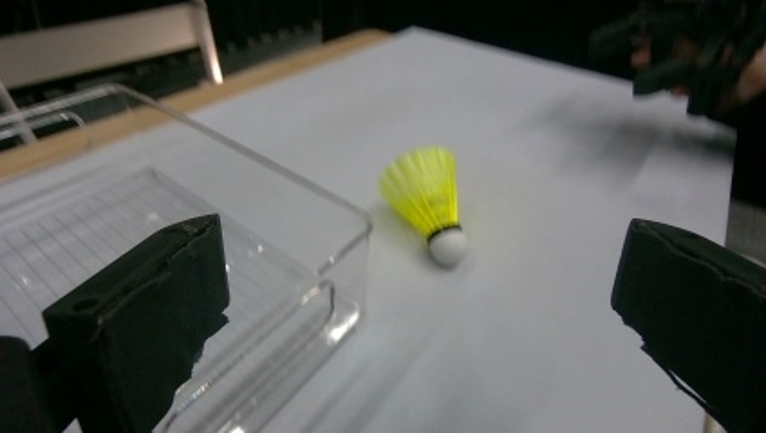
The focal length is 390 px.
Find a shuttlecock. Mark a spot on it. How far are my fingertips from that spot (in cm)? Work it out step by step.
Where the fingertips would meet: pixel (416, 242), depth ≈ 11.4 cm
Shuttlecock: pixel (418, 183), depth ≈ 28.7 cm
Forward = object depth - fingertip depth = 28.7 - 11.4 = 17.3 cm
Right of the fingertips ≈ 1.6 cm
Down from the fingertips ≈ -3.2 cm
Distance = sqrt(forward^2 + right^2 + down^2) = sqrt(17.3^2 + 1.6^2 + (-3.2)^2) = 17.7 cm
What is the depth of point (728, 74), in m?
0.328
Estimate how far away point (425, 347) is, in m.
0.233
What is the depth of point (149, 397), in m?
0.064
